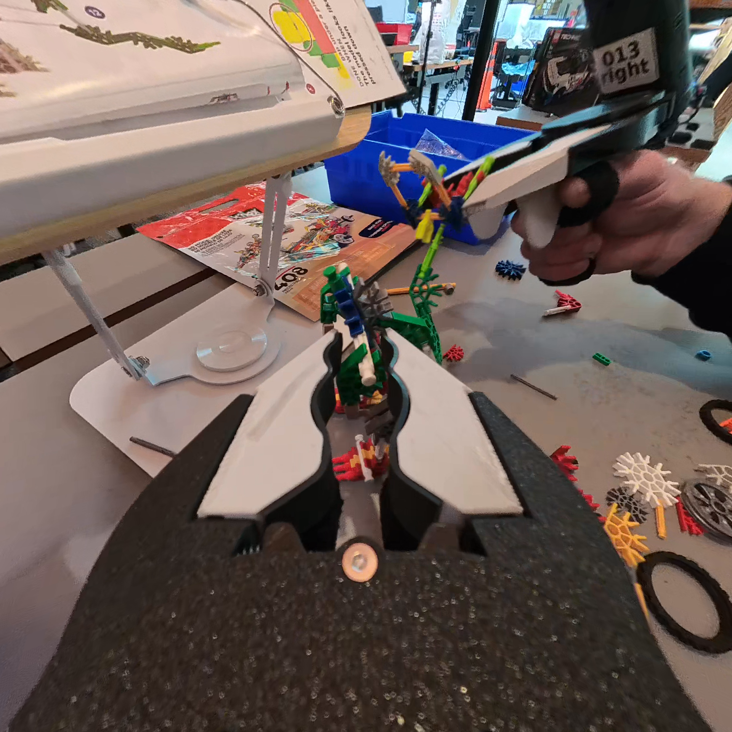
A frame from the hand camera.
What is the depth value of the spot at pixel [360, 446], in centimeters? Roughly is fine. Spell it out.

twenty centimetres

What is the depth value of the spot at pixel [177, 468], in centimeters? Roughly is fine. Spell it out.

seven centimetres

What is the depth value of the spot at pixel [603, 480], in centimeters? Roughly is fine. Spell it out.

twenty-two centimetres

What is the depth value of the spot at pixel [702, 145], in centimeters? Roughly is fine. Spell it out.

one hundred six centimetres

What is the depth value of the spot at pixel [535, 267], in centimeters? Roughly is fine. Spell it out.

twenty-seven centimetres

